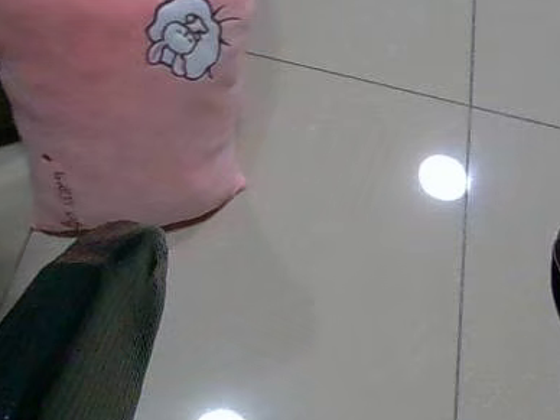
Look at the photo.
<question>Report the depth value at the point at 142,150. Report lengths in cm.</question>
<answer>58.7</answer>
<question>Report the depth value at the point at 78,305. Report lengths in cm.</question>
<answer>7.0</answer>
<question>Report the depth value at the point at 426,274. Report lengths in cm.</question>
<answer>78.0</answer>
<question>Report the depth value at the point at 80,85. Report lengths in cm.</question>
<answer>52.6</answer>
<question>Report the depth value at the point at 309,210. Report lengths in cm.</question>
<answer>81.1</answer>
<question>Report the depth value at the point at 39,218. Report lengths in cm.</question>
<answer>68.0</answer>
